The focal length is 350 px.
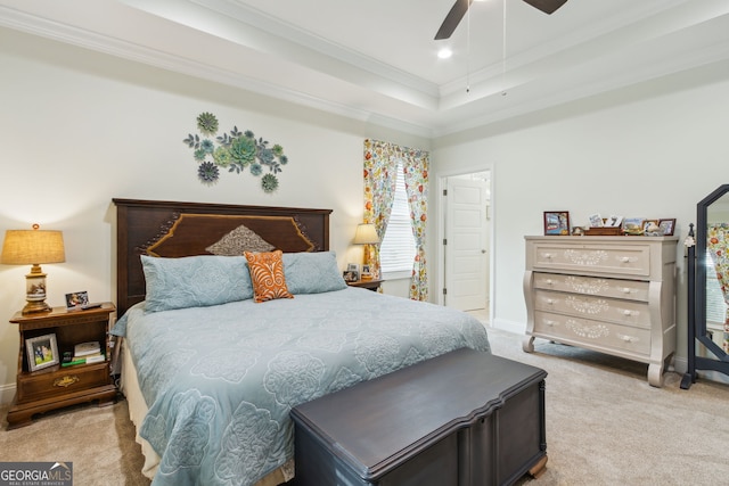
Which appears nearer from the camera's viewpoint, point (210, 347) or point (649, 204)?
point (210, 347)

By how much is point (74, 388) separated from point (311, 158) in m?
2.87

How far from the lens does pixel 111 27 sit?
8.59ft

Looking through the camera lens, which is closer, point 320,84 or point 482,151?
point 320,84

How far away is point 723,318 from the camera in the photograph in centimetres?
270

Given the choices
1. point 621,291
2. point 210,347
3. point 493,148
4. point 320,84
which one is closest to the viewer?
point 210,347

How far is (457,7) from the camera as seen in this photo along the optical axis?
2113 millimetres

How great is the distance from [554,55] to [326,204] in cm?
272

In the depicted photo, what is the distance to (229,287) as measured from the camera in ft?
8.87

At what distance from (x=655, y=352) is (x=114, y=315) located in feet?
14.2

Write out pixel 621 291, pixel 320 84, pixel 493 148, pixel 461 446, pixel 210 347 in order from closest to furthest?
pixel 461 446, pixel 210 347, pixel 621 291, pixel 320 84, pixel 493 148

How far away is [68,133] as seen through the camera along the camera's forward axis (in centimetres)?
267

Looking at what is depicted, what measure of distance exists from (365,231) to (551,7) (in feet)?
8.76

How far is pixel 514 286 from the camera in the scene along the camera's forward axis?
4.28 meters

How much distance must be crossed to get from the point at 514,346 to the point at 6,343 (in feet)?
14.3

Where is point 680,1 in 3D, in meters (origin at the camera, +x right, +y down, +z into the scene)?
(2.34, -1.78, 2.58)

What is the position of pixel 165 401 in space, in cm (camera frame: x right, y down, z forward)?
(-75, 60, 132)

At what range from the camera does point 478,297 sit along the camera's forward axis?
5.48 metres

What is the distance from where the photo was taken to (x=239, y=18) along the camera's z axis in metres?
2.82

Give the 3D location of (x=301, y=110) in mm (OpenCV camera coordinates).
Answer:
(-701, -1465, 3875)

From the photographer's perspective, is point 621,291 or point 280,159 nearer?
point 621,291

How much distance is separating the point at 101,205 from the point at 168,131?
824 mm

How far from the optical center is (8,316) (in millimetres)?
2506
